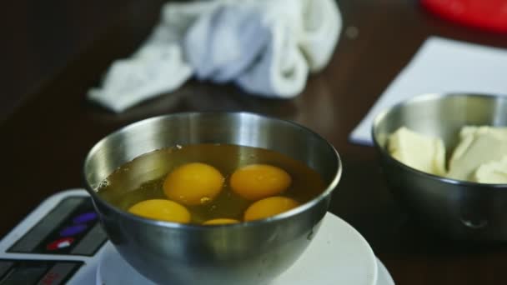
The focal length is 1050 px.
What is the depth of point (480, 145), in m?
0.803
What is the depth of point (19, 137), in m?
0.969
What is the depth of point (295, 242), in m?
0.635
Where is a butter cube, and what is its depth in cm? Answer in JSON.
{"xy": [418, 151], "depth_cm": 82.6}
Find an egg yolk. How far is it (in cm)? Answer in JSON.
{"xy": [161, 211], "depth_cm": 65.2}
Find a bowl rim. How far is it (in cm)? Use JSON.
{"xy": [217, 226], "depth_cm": 60.3}
